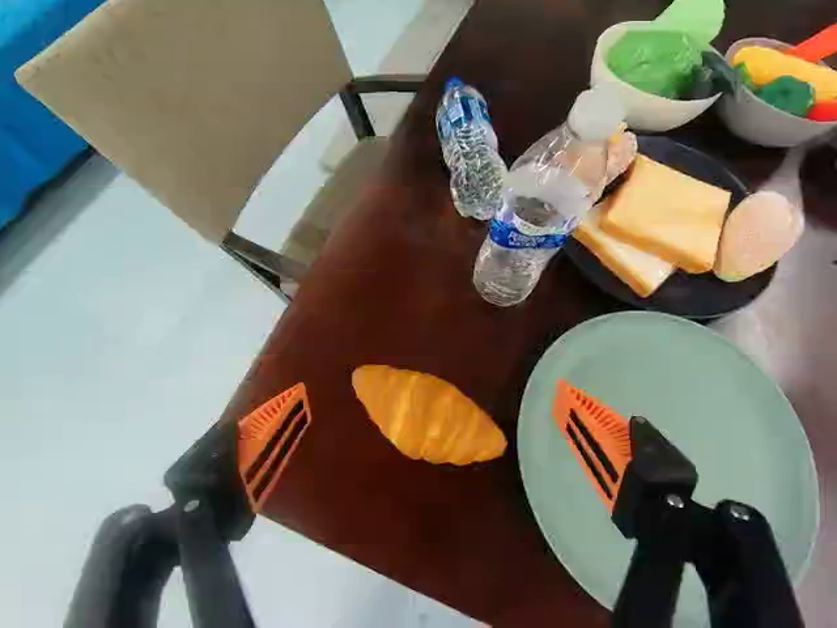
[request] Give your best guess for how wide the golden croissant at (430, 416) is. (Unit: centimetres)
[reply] 6.7cm.
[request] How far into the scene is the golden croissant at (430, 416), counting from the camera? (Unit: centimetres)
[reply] 25.0cm.
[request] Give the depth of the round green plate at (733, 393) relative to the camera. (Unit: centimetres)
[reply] 29.1cm.
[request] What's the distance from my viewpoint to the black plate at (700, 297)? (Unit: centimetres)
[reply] 32.6cm.
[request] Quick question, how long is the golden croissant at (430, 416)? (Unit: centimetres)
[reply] 13.0cm.
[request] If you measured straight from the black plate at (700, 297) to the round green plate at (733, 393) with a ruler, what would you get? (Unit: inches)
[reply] 3.9in.
